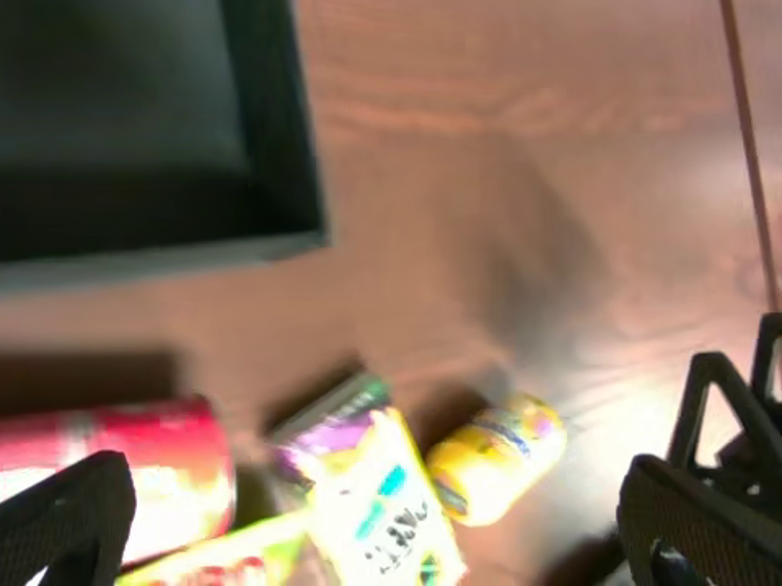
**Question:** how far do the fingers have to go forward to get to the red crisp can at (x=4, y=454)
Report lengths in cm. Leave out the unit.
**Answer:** 7.5

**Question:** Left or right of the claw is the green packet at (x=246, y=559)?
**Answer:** left

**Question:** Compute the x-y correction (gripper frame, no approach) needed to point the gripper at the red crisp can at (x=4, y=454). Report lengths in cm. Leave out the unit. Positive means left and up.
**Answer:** +13.4, -6.5

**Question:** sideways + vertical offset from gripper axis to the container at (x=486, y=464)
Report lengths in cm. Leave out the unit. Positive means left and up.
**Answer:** -7.3, -17.7

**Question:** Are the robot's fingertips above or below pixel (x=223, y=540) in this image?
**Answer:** above

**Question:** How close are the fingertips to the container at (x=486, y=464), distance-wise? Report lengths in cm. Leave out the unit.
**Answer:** 26.8

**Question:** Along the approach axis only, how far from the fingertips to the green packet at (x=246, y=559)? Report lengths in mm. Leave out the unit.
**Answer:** 118

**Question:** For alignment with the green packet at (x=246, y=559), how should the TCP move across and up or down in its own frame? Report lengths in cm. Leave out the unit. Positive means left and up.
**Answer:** +6.7, -17.7

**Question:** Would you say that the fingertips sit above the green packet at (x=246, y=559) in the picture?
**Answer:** yes

